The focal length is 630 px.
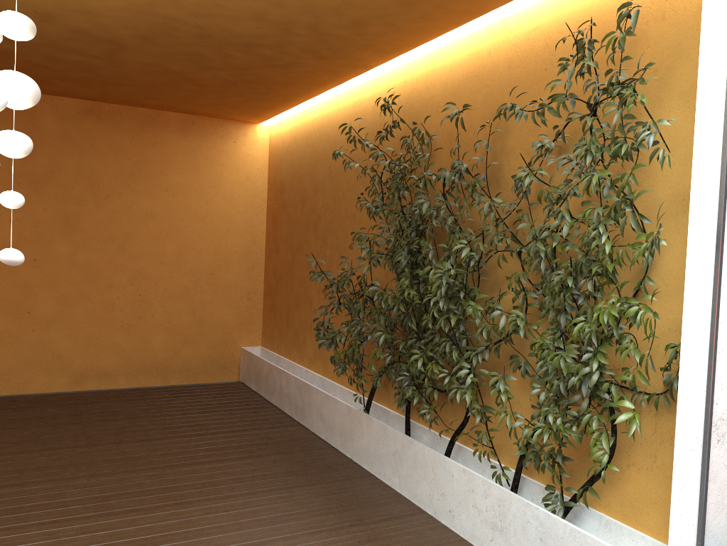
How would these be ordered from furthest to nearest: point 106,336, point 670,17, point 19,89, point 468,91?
point 106,336
point 468,91
point 670,17
point 19,89

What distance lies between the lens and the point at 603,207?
2771mm

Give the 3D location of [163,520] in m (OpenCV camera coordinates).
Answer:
(-1.14, 1.41, 3.59)

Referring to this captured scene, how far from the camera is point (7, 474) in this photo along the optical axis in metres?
4.17

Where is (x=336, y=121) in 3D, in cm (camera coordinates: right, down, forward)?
(-24, -137, 573)

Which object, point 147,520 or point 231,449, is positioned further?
point 231,449

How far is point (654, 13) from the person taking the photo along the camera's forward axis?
2.80 m

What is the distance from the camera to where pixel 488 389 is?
3.76 metres

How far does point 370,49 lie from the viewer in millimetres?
4403

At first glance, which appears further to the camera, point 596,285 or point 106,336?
point 106,336

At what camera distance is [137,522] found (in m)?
3.56

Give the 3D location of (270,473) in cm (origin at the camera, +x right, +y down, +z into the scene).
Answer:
(-65, 140, 441)

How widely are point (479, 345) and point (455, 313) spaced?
55cm

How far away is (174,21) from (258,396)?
12.8 feet

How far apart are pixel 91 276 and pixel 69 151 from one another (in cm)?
130

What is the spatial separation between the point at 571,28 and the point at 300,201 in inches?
146

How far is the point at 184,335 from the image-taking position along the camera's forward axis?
23.1 feet

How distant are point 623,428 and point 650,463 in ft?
0.63

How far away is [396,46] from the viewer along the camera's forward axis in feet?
14.2

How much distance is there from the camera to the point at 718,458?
2321 mm

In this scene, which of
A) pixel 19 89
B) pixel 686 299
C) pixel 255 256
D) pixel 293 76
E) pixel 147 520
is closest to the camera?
pixel 19 89

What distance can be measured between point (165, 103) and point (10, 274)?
229 centimetres

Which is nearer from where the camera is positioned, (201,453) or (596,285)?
(596,285)
